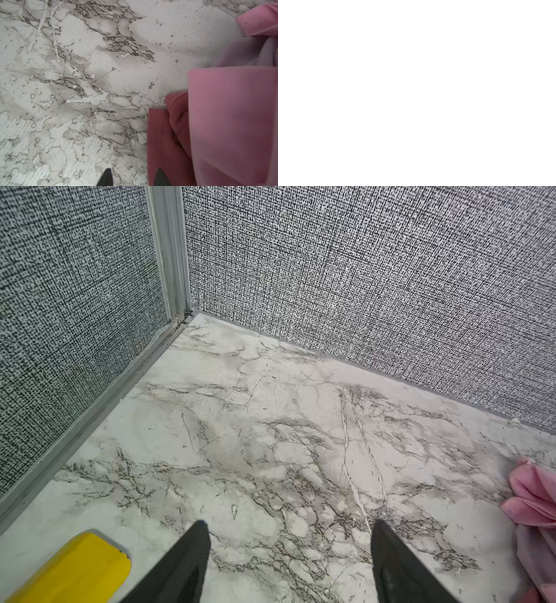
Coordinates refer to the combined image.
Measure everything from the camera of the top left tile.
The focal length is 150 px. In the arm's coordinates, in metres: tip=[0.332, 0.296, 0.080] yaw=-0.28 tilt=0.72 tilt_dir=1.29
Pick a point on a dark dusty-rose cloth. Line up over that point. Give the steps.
Dark dusty-rose cloth: pixel (167, 140)
Going straight down, the gripper lands at: (133, 160)
Offset right in the picture ~ 0.034 m
Offset up in the picture ~ 0.018 m
Picture right, in the arm's axes = (cos(yaw), sin(yaw)) = (cos(-0.28), sin(-0.28)) = (0.961, -0.276)
Picture up, in the arm's axes = (-sin(yaw), cos(yaw)) = (0.276, 0.961)
Move = offset right * picture right + offset up * picture up = 0.034 * (0.961, -0.276) + 0.018 * (0.276, 0.961) = (0.038, 0.008) m
Target = tip + move = (0.332, 0.296) + (0.038, 0.008) = (0.370, 0.304) m
Distance to move = sqrt(0.038**2 + 0.008**2) = 0.039 m
Lined up already (within 0.02 m)? 0.039 >= 0.02, so no
